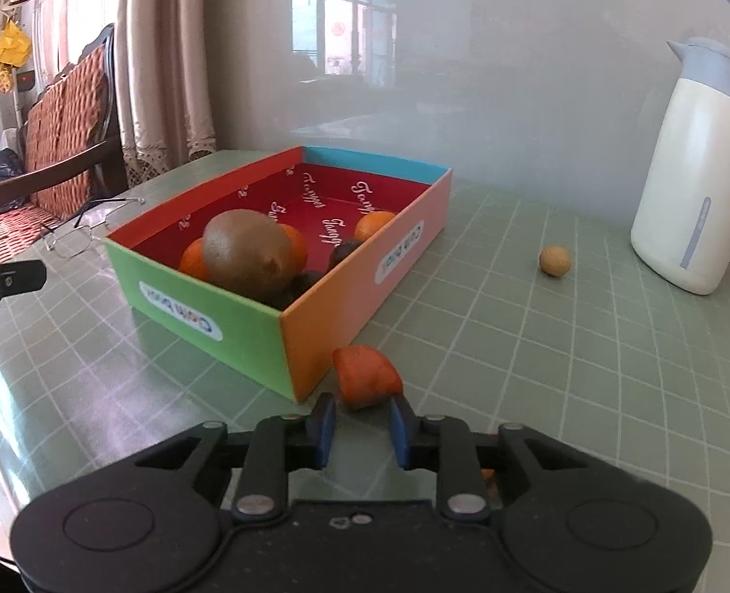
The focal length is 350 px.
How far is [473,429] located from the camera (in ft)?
0.519

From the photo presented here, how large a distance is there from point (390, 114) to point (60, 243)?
48.4cm

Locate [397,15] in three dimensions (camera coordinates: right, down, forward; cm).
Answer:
(4.6, -39.7, 38.9)

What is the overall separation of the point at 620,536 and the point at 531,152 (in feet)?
1.529

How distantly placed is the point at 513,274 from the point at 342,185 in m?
0.195

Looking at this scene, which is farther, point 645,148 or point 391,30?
point 391,30

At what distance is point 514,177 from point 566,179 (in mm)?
72

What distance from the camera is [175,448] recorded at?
74 millimetres

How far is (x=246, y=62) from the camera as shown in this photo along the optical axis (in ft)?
1.785

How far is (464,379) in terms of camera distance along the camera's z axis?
0.184 meters

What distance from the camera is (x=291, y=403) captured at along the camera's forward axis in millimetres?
170

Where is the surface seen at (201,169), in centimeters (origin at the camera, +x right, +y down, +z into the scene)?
(-26.0, -20.7, 50.8)

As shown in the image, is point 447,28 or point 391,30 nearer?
point 447,28

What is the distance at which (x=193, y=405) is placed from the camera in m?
0.164

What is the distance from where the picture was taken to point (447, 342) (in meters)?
0.208

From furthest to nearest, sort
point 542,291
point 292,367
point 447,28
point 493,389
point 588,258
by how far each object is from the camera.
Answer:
1. point 447,28
2. point 588,258
3. point 542,291
4. point 493,389
5. point 292,367

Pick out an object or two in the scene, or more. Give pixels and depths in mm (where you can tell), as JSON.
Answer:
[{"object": "table", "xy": [538, 375], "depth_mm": 185}, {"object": "box", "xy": [351, 298], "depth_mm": 183}, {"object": "kiwi", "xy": [248, 255], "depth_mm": 168}, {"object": "small oranges", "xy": [375, 226]}, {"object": "white jug", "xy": [693, 182]}, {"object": "small tan round fruit", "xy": [555, 261], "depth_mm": 258}]

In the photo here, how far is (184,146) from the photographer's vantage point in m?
0.626
